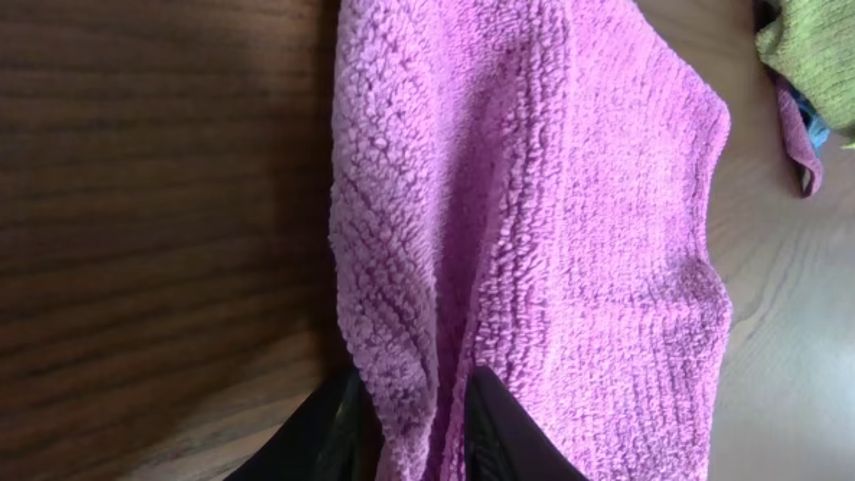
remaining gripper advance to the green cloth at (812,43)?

29.2 centimeters

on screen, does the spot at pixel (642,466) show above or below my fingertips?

Below

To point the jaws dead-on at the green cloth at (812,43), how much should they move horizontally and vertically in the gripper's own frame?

Right 29.3 centimeters, up 4.0 centimeters

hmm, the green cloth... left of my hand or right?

Right

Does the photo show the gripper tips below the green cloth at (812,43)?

Yes

